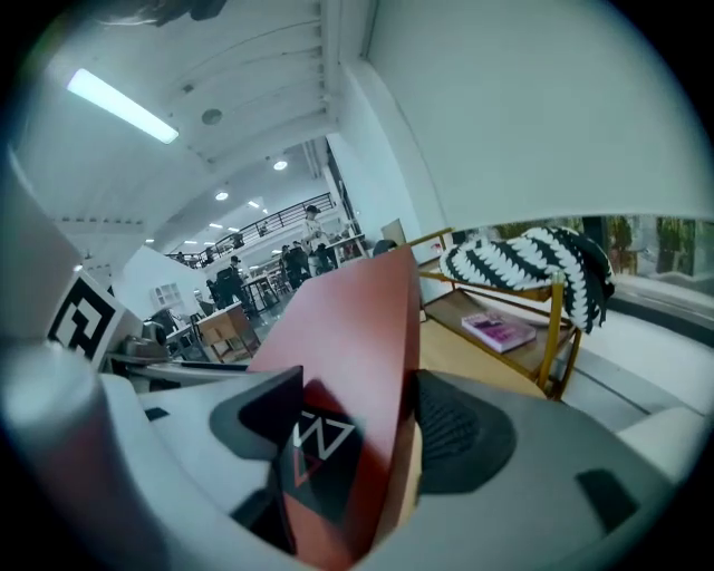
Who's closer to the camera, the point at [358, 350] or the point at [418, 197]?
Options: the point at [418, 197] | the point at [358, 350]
the point at [358, 350]
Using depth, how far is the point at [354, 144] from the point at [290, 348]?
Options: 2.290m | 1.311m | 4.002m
2.290m
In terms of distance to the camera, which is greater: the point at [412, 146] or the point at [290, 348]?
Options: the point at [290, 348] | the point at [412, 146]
the point at [412, 146]
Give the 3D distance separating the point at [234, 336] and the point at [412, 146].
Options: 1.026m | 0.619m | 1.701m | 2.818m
2.818m
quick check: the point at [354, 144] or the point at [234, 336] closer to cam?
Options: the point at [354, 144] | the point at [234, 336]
the point at [354, 144]
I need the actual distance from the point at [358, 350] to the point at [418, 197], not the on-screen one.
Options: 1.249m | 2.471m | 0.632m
1.249m
